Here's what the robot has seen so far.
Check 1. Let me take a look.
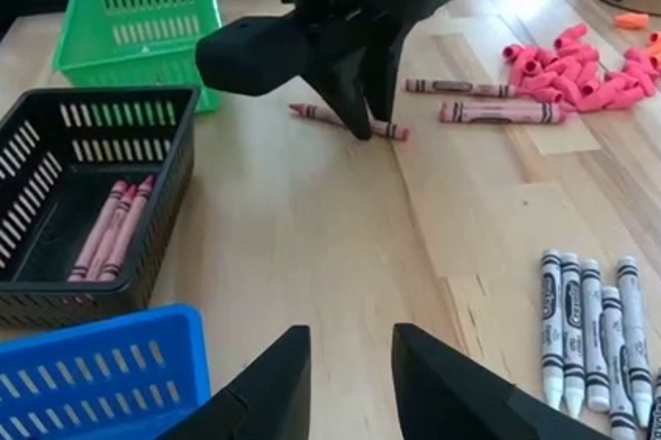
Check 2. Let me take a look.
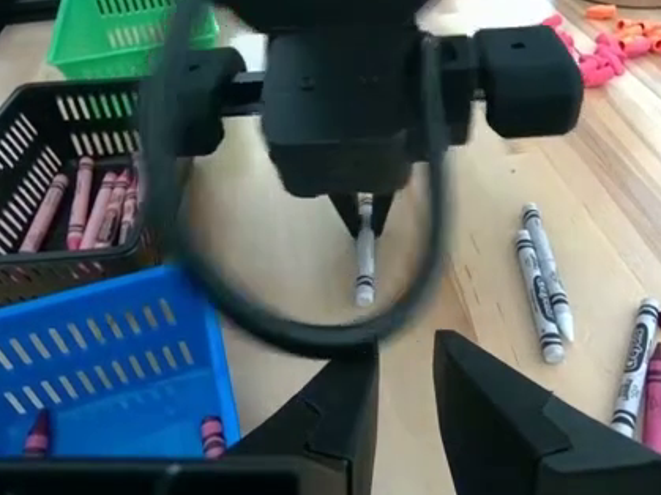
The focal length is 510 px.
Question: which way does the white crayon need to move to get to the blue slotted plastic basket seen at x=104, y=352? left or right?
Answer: left

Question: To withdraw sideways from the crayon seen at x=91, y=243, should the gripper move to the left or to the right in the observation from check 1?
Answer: right

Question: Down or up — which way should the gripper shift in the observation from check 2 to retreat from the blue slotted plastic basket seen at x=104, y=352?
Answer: up

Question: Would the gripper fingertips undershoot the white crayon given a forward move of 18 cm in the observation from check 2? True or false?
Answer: false

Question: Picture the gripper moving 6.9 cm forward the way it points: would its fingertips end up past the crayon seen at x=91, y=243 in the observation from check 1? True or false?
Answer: false

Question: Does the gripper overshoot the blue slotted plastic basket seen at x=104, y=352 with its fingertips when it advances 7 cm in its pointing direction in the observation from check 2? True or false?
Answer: false

